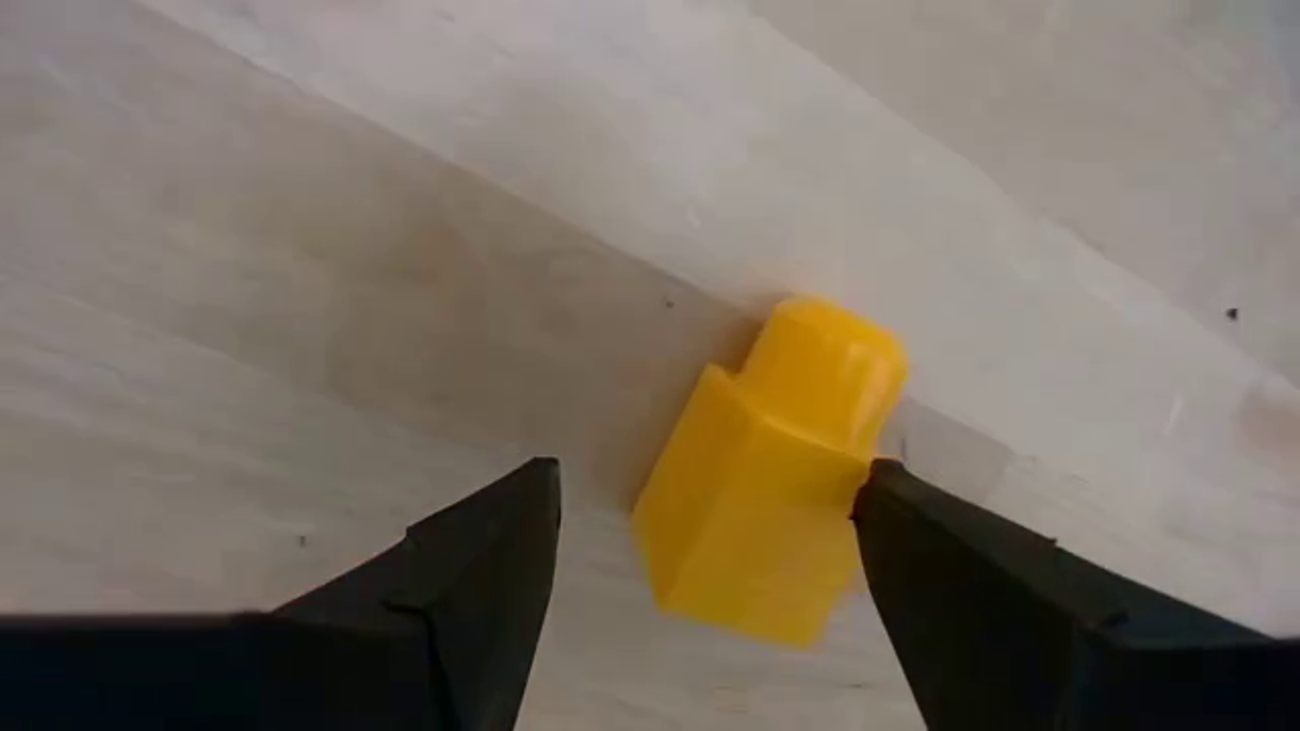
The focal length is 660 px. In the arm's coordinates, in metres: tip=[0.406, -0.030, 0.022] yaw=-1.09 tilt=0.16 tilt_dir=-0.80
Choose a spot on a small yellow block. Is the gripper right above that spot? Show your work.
Small yellow block: at (772, 472)
Going straight down, the gripper lands at: (708, 466)
Offset right in the image ≈ 0.010 m
Offset up in the image ≈ 0.000 m
Image right, in the arm's axes = (cos(yaw), sin(yaw)) = (cos(-1.09), sin(-1.09)) = (0.462, -0.887)
Image up, in the arm's axes = (-sin(yaw), cos(yaw)) = (0.887, 0.462)
Move = offset right × image right + offset up × image up = 0.010 × (0.462, -0.887) + 0.000 × (0.887, 0.462) = (0.005, -0.009) m
Target = tip + move = (0.406, -0.030) + (0.005, -0.009) = (0.411, -0.039) m
Length of the move = √(0.005² + (-0.009)²) = 0.010 m
Lined up (within 0.02 m)? 0.010 < 0.02, so yes
